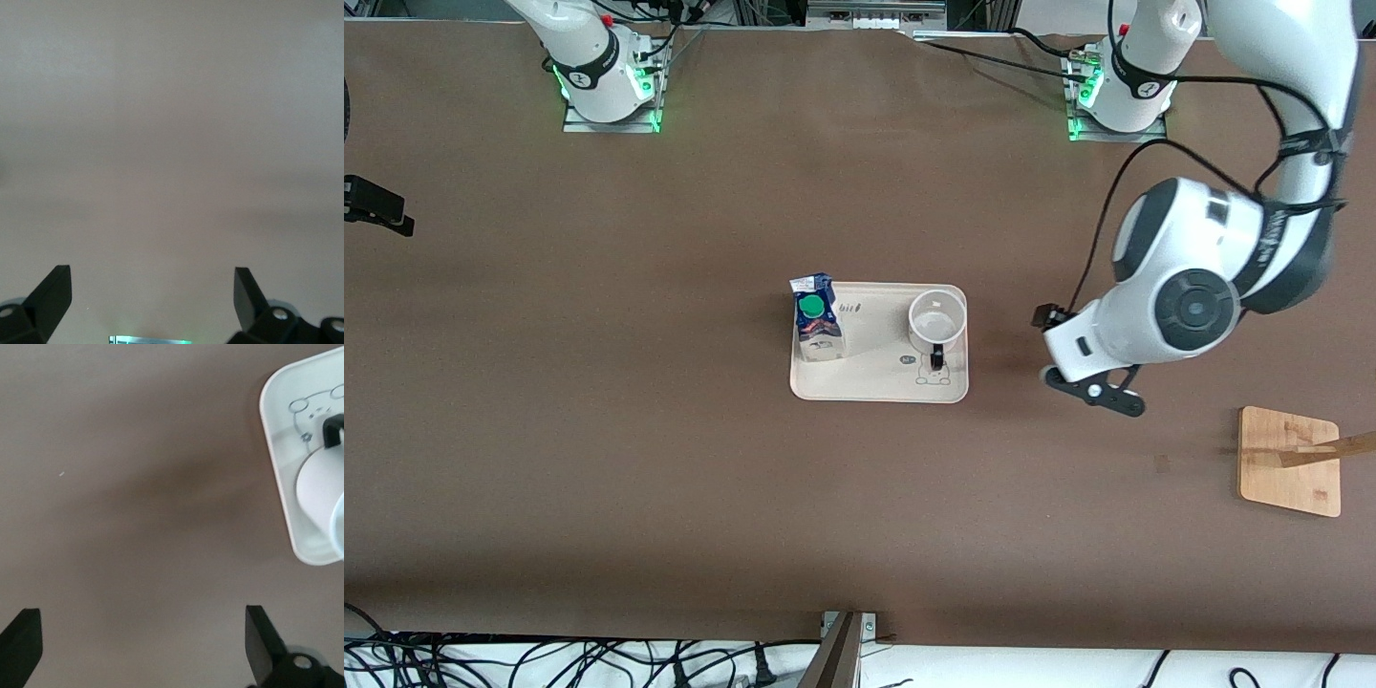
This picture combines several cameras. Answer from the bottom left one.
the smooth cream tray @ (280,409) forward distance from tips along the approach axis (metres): 0.17
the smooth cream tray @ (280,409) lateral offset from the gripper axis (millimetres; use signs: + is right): 117
